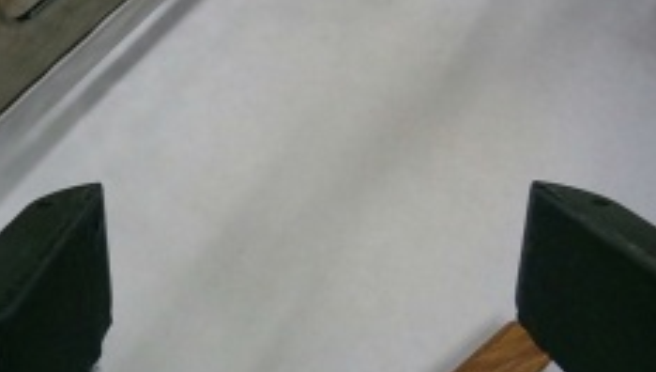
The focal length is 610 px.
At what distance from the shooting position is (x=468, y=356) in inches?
7.56

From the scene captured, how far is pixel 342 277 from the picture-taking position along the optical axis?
20.3 centimetres

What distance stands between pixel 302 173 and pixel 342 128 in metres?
0.025

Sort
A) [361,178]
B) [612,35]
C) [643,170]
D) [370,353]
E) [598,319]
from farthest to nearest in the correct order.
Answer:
[612,35] > [643,170] > [361,178] > [370,353] > [598,319]

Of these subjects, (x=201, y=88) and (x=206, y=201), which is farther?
(x=201, y=88)

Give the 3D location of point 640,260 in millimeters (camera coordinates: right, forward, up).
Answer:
(38, 79, -9)

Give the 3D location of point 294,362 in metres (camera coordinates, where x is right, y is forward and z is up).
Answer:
(-0.011, 0.187, -0.054)

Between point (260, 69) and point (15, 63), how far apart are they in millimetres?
89

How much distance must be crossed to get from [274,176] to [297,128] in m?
0.022

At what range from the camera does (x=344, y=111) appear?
0.235 metres

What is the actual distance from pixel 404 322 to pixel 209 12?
14.4 centimetres

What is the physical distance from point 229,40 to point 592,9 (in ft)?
0.541

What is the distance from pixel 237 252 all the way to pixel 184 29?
9.8 cm

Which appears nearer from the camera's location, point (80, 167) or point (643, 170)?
point (80, 167)

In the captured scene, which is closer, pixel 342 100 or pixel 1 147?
pixel 1 147

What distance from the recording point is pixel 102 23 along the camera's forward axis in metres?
0.235

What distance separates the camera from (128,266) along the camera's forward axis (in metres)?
0.191

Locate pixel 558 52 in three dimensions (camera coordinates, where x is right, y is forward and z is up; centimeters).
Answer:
(9.7, 26.9, 5.7)

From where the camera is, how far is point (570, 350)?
9.3 centimetres

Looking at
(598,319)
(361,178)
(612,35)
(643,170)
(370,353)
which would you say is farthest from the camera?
(612,35)

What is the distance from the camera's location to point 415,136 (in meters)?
0.235

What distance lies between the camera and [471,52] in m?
0.261

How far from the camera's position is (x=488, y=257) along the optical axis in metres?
0.216
